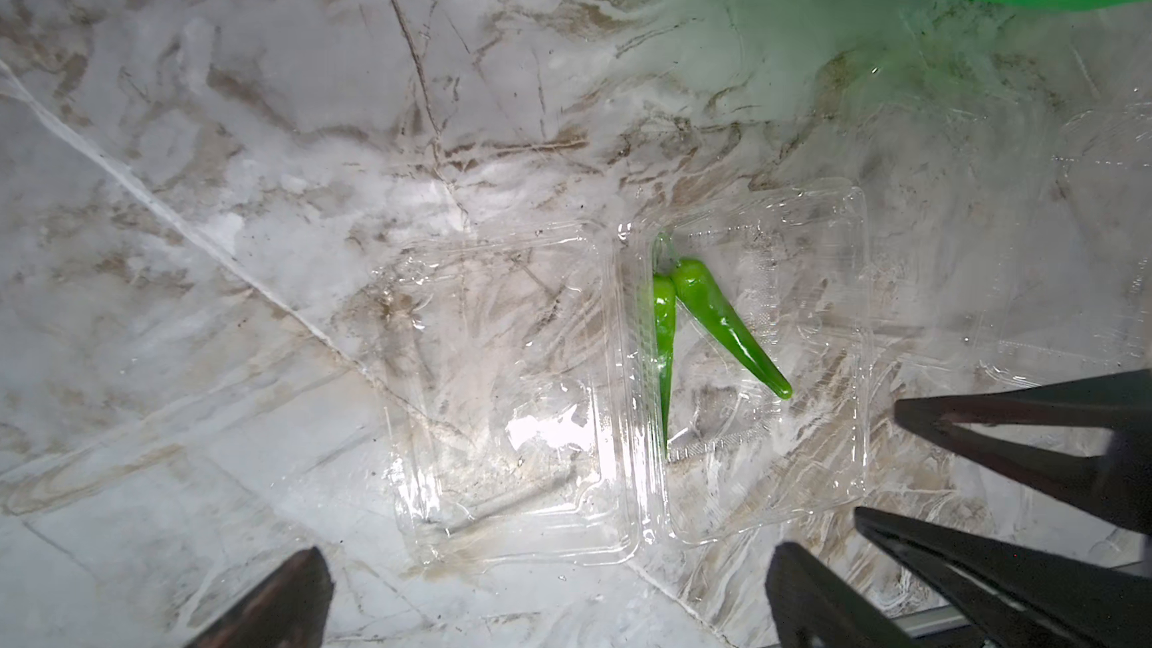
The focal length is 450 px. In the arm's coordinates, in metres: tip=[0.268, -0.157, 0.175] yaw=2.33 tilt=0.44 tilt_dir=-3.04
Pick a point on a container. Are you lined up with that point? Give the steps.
Container: at (512, 359)
Going straight down, the gripper lands at: (472, 372)
Error right in the picture ≈ 0.022 m
Error up in the picture ≈ 0.006 m
Picture right, in the arm's axes = (cos(yaw), sin(yaw)) = (cos(2.33), sin(2.33)) = (-0.688, 0.725)
Picture up, in the arm's axes = (-sin(yaw), cos(yaw)) = (-0.725, -0.688)
Move = error right × picture right + error up × picture up = 0.022 × (-0.688, 0.725) + 0.006 × (-0.725, -0.688) = (-0.019, 0.012) m
Goal = tip + move = (0.268, -0.157) + (-0.019, 0.012) = (0.249, -0.145) m
Distance to move = √((-0.019)² + 0.012²) = 0.022 m
Lined up (within 0.02 m)? 0.022 ≥ 0.02, so no
